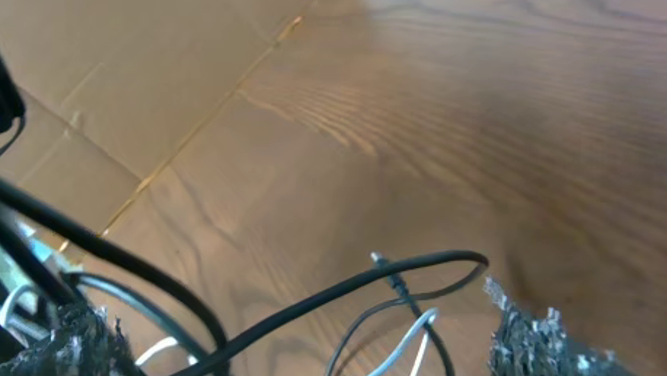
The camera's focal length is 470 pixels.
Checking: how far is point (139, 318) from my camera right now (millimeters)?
About 630 mm

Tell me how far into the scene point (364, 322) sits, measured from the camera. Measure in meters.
About 0.405 m

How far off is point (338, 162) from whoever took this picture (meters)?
About 0.576 m

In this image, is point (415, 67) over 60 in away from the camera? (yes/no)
No

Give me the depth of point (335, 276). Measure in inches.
About 18.1 in

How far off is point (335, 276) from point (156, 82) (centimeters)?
About 61.0 cm

